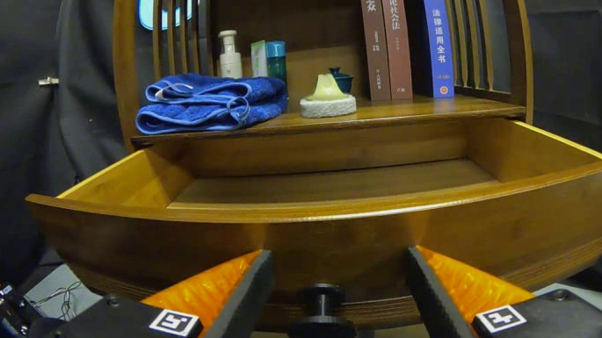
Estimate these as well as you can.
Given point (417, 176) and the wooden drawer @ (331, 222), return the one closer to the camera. The wooden drawer @ (331, 222)
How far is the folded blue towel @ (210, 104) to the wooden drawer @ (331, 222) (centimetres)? 26.4 centimetres
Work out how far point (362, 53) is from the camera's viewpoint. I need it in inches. 23.3 inches
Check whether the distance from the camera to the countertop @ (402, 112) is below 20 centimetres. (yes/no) No
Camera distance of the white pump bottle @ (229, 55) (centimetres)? 52.3 centimetres
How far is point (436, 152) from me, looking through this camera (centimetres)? 43.1 centimetres
